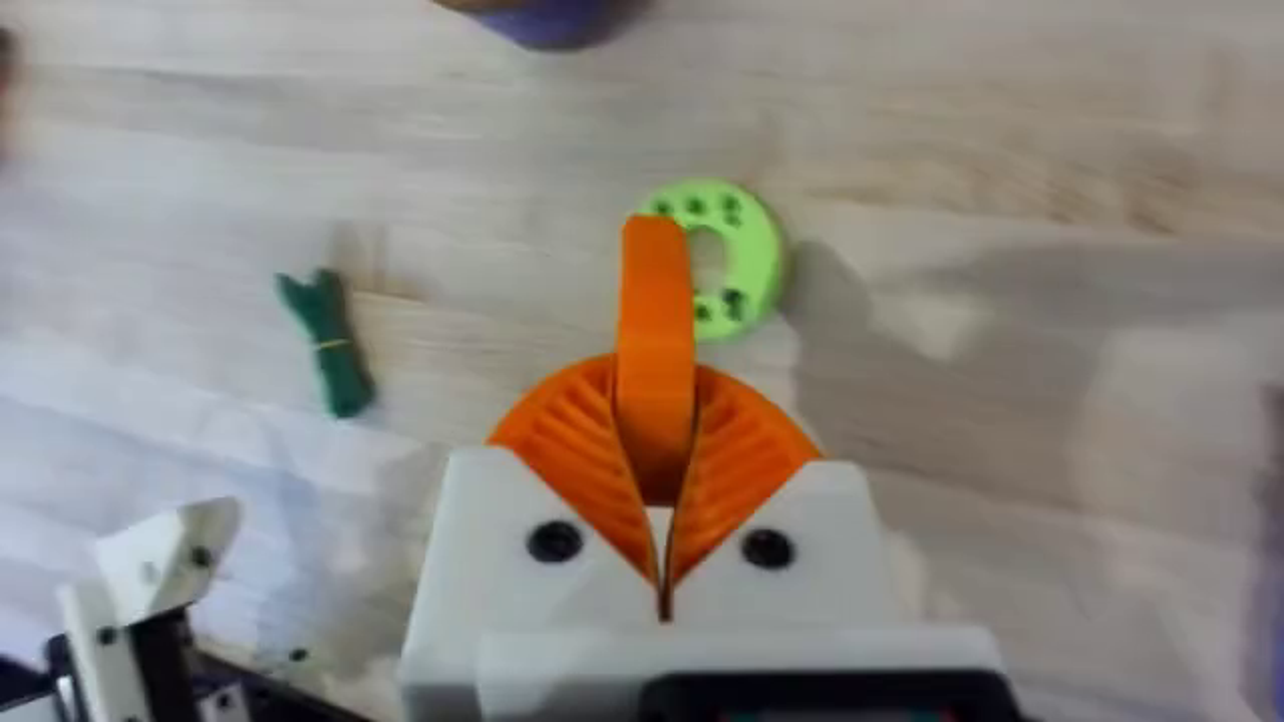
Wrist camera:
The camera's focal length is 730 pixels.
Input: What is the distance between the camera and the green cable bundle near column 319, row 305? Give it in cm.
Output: Approximately 48.5 centimeters
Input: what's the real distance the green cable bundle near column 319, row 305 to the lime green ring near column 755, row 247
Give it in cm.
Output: Approximately 29.1 centimeters
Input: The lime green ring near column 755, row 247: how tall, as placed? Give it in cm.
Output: Approximately 2.2 centimeters
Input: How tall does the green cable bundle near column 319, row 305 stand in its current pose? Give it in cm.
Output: Approximately 2.8 centimeters
